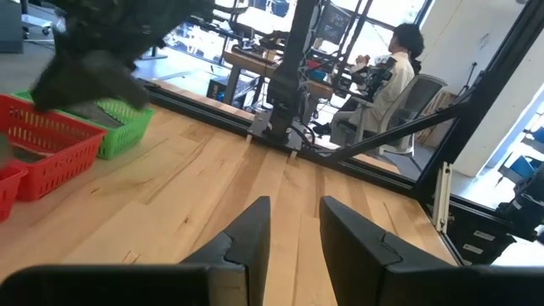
In this photo, is the green tray @ 121,138 on the left or the right side of the gripper?

left

Would the gripper's fingertips be past the green tray @ 121,138 after a 0.15 meters push forward? True or false?

false

Without touching the camera, which way should the red tray @ 52,134 be moved sideways so that it's centred horizontally in the frame?

right

Does pushing the gripper 0.5 meters ahead make its fingertips undershoot the red tray @ 52,134? True or false?

false

